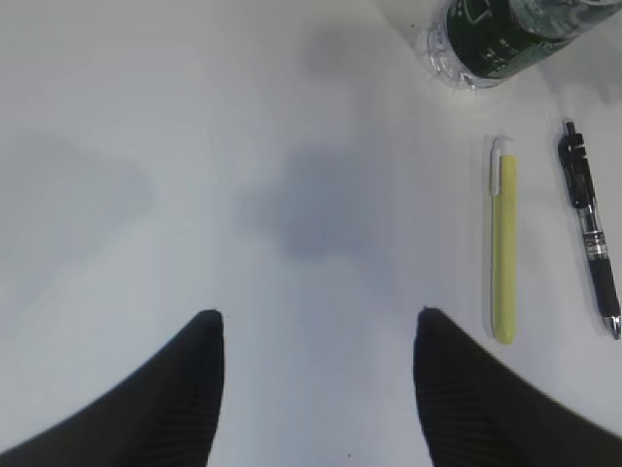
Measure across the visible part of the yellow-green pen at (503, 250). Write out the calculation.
Actual span ≈ 13.2 cm
Endpoints: (503, 137), (503, 343)
Apparent span = 343 - 137 = 206 px
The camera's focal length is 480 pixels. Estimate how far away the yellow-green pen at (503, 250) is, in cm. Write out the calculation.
Depth = focal length × actual span / apparent span = 480 × 13.2 / 206 = 30.8 cm
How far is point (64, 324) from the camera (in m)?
0.243
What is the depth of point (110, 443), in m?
0.067
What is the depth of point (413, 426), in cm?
28.2
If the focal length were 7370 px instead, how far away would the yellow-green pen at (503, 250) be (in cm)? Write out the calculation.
Depth = focal length × actual span / apparent span = 7370 × 13.2 / 206 = 472.3 cm
